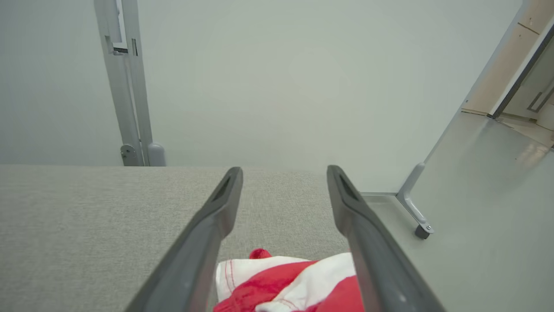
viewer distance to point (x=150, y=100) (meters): 0.54
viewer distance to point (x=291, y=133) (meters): 0.68
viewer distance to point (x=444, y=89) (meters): 0.72
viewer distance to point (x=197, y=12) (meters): 0.46
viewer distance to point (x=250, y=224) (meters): 0.27
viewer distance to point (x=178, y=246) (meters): 0.06
